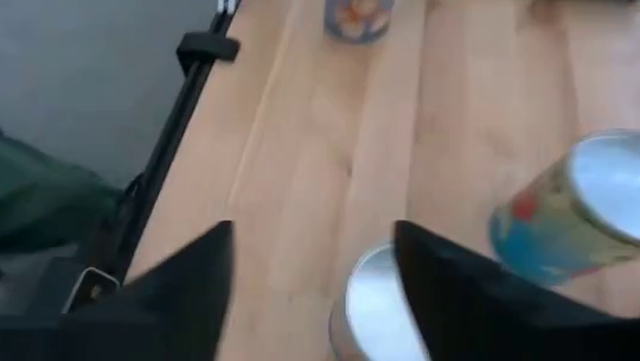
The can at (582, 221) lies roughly 17 centimetres from the fingertips.
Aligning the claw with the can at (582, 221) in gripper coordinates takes 15 centimetres right and 4 centimetres down.
